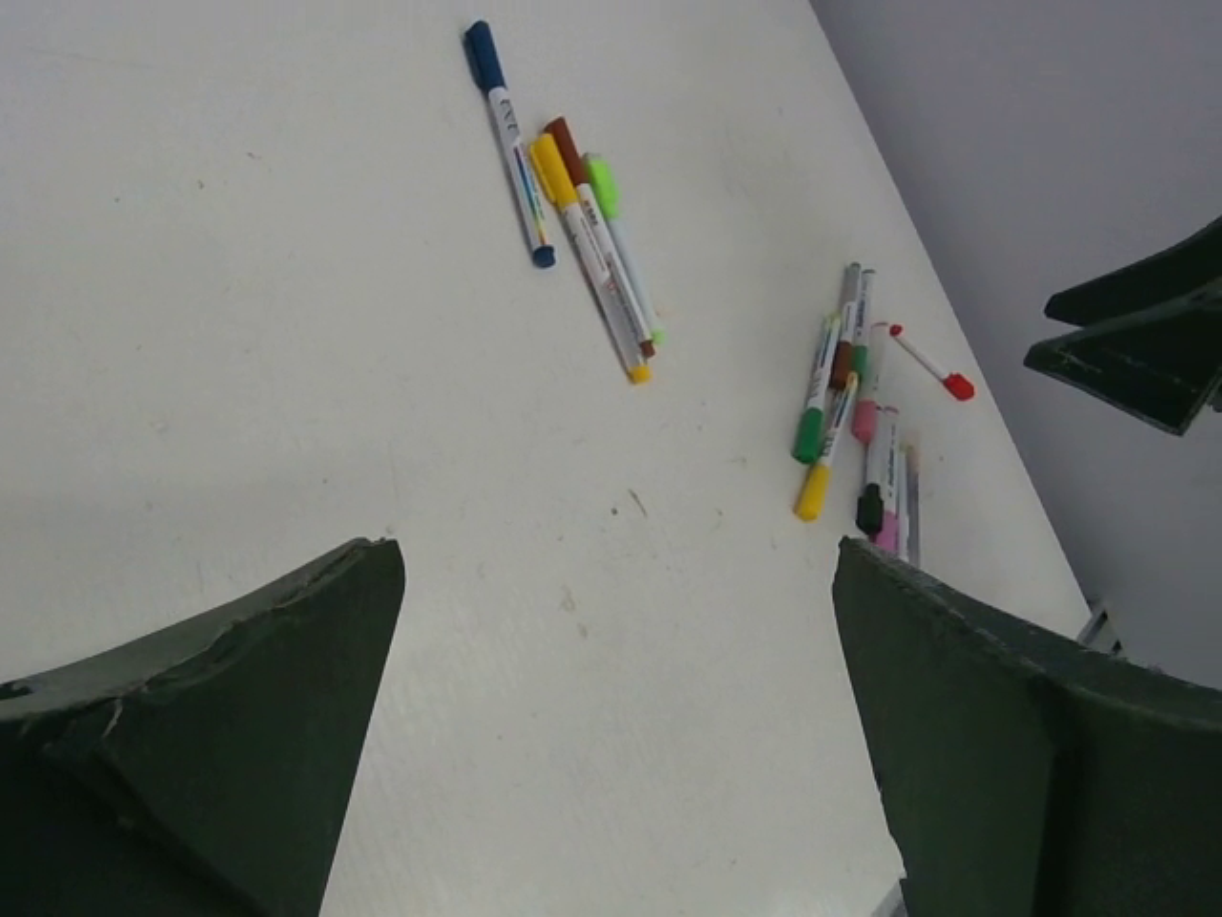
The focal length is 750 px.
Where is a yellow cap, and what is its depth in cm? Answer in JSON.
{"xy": [545, 153], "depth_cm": 39.0}
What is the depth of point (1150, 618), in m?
0.68
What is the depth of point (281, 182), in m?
0.29
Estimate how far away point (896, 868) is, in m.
0.39
